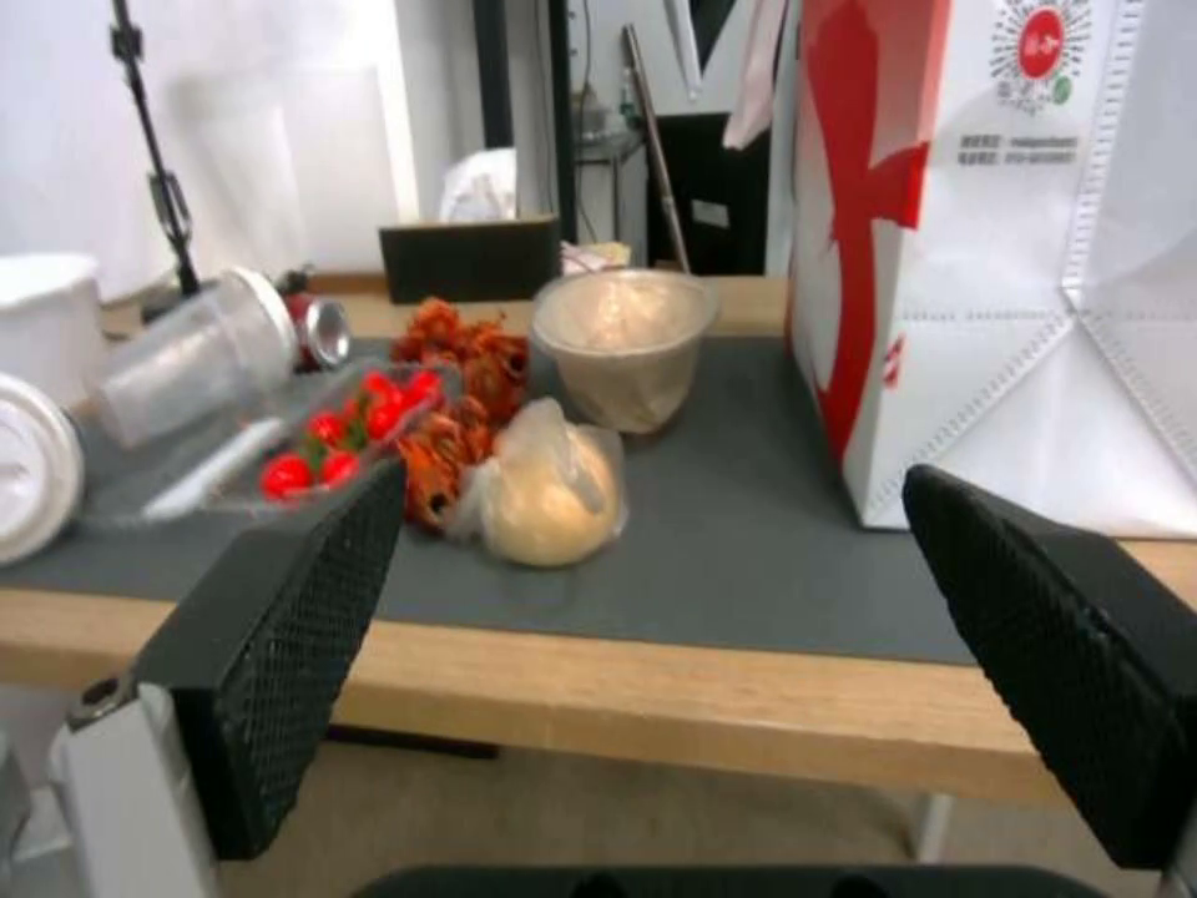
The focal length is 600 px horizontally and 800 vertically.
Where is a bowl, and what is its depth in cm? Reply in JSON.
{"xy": [642, 376], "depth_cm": 41.7}
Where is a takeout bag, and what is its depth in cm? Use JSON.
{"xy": [991, 319], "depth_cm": 29.9}
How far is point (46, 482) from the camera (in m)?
0.37
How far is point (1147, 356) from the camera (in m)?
0.29
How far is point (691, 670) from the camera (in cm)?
26.8
